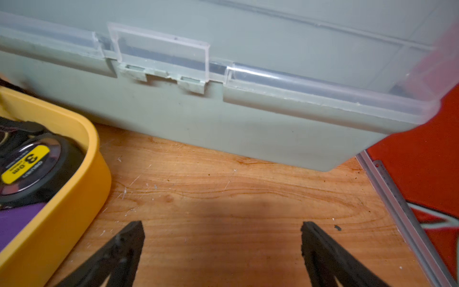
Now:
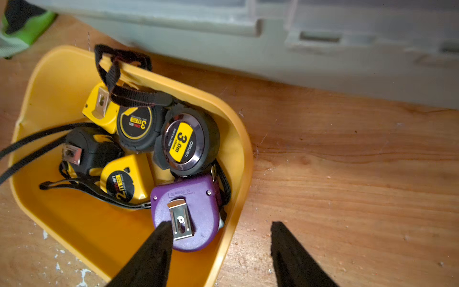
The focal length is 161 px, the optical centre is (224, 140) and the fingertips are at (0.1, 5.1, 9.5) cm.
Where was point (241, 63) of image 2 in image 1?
[120, 111]
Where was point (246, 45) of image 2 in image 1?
[112, 85]
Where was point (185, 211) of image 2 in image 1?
out of view
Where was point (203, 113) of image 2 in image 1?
[72, 144]
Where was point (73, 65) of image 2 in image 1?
out of view
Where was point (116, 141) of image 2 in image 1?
out of view
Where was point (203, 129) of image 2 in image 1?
[62, 150]
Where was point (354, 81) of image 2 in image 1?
[191, 127]
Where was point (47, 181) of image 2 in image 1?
out of view
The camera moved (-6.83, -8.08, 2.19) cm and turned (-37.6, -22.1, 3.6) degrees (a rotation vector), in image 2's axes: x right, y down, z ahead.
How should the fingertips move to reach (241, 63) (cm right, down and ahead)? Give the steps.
Same point in image 1: (120, 111)
Lens distortion: small
Without the rotation = (120, 111) rotated by (37.6, 22.1, -3.6) degrees = (167, -8)
Parallax in x = 167 − 241 = -74 px
Pixels from centre = 167 − 224 = -57 px
Depth = (focal length × move right − pixels from centre × move ahead) ÷ parallax = (161 × (-6.83) − (-57) × 2.19) ÷ (-74) = (-1099.63 − (-124.83)) ÷ (-74) = -974.8 ÷ (-74) = 13.2 cm
Right of the camera ≈ 1.3 cm
Down from the camera ≈ -5.8 cm
From the fingertips = (right, down, depth) − fingertips = (1.3, -5.8, 13.2) − (0.1, 5.1, 9.5) = (1.2, -10.9, 3.7) cm
Between the fingers? no
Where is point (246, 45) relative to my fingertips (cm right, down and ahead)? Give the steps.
Same point in image 1: (112, 85)
Lens distortion: small
Without the rotation = (112, 85) rotated by (37.6, 22.1, -3.6) degrees = (147, -50)
Parallax in x = 147 − 246 = -99 px
Pixels from centre = 147 − 224 = -77 px
Depth = (focal length × move right − pixels from centre × move ahead) ÷ parallax = (161 × (-6.83) − (-77) × 2.19) ÷ (-99) = (-1099.63 − (-168.63)) ÷ (-99) = -931 ÷ (-99) = 9.4 cm
Right of the camera ≈ 1.3 cm
Down from the camera ≈ -5.2 cm
From the fingertips = (right, down, depth) − fingertips = (1.3, -5.2, 9.4) − (0.1, 5.1, 9.5) = (1.2, -10.3, -0.1) cm
Between the fingers? no
